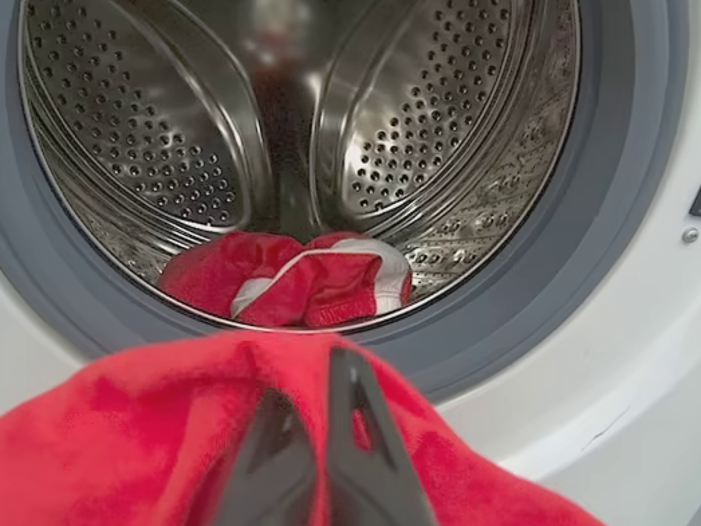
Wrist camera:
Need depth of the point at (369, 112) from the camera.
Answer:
The point at (369, 112) sits about 583 millimetres away.
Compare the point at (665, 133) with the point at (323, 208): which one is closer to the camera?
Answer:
Pretty sure it's the point at (665, 133).
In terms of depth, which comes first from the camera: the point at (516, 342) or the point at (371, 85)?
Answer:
The point at (516, 342).
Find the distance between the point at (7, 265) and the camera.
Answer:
About 277 millimetres.
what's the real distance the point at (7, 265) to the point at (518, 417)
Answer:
Somewhere around 272 millimetres.
